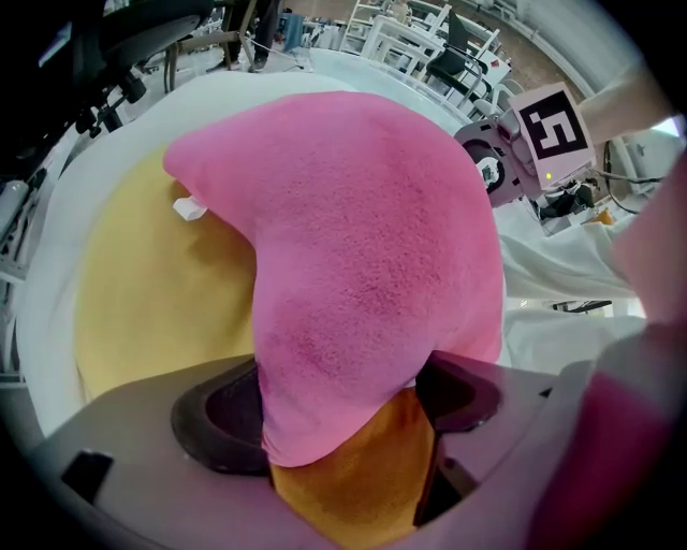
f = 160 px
Give me the depth of the spot at pixel (x=409, y=196). [cm] Digits only. Answer: 6.7
how far away is the spot at pixel (x=250, y=161) from the camera in this shot
[cm] Digits only. Answer: 6.7
Can you estimate how far the spot at pixel (x=273, y=251) is from the spot at pixel (x=409, y=196), in cm? Digits only. Answer: 7.1
What is the true 3D distance from the spot at pixel (x=342, y=411) to the spot at pixel (x=420, y=308), in cm? Digits only. Answer: 7.1
How far is the spot at pixel (x=342, y=411) from me, looking through this camera, in cm? Digits only. Answer: 7.4
